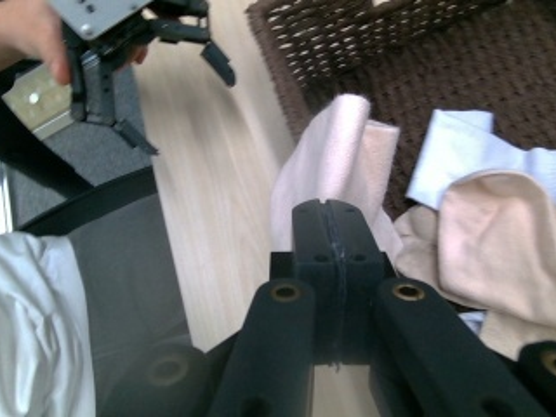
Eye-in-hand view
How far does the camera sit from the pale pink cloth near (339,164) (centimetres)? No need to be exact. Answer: 14 cm
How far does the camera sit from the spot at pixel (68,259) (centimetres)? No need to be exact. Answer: 46 cm
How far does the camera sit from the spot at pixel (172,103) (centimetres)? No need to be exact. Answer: 41 cm
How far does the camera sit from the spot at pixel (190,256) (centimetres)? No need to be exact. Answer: 35 cm
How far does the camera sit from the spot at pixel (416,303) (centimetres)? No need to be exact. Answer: 7 cm
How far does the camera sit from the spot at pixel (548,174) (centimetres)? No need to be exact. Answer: 27 cm
